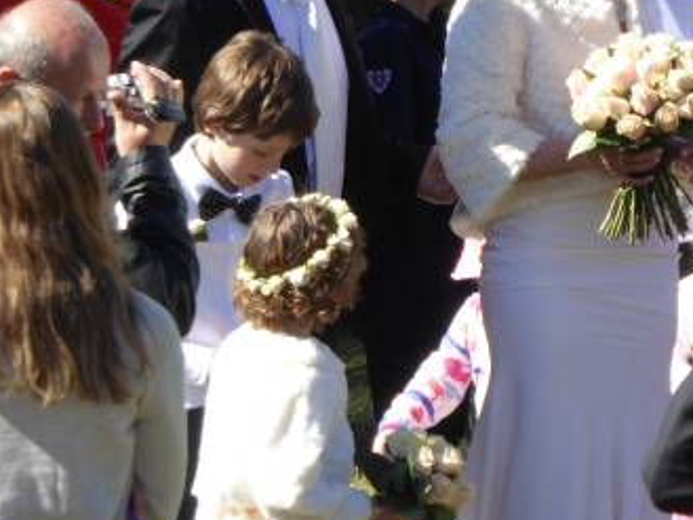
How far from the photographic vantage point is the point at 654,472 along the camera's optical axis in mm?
7624

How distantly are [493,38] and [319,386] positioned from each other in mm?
1891

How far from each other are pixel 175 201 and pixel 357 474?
278 inches

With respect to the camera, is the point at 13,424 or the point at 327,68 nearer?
the point at 13,424

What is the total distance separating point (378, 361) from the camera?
1552 centimetres

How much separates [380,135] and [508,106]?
29.4 inches

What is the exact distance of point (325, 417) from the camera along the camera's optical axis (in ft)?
32.8

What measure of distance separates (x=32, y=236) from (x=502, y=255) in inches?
177

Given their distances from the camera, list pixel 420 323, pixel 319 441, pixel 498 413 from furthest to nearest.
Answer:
pixel 420 323, pixel 498 413, pixel 319 441

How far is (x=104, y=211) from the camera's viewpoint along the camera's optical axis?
7634 mm

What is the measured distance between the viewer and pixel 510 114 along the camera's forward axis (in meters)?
11.7

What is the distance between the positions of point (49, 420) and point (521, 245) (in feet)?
14.4

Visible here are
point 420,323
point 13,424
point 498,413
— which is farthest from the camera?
point 420,323

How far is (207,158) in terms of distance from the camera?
10.9 m

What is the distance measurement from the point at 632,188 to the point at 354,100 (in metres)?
1.09

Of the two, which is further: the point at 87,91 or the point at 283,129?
the point at 283,129

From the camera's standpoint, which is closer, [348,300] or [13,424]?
[13,424]

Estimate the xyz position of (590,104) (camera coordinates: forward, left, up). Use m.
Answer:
(11.12, -0.54, 0.34)

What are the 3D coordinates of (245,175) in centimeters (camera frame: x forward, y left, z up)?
(1084, 22, 18)

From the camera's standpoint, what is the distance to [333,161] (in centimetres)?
1218

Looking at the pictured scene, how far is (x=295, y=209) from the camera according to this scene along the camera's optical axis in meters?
9.90

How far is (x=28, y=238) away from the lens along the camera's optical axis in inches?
293

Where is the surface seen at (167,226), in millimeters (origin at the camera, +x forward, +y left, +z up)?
(9243, 327, 62)
